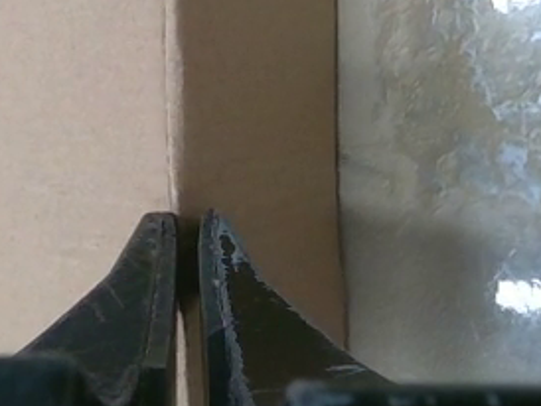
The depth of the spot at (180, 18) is fourteen centimetres.
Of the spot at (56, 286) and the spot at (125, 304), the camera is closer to the spot at (125, 304).
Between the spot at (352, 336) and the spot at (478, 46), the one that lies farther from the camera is the spot at (352, 336).
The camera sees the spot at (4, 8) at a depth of sixteen centimetres.
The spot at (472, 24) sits seventeen centimetres from the camera.
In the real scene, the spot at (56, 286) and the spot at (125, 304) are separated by eight centimetres, point to point.
